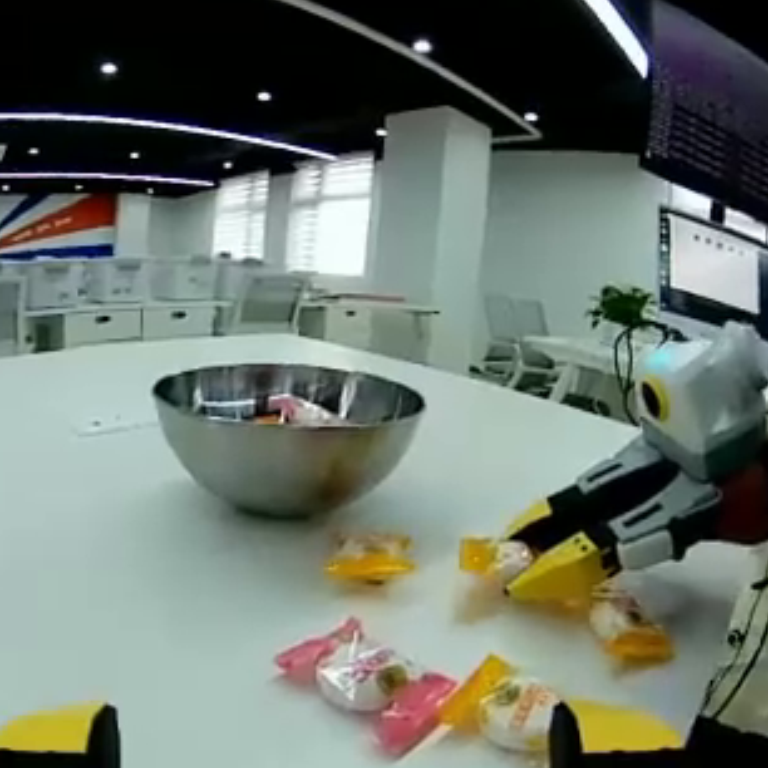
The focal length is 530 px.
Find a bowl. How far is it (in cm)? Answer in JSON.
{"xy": [264, 468], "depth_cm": 31.4}
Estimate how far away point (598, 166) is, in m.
4.05
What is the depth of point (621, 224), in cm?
403.0
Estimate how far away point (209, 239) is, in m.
6.23
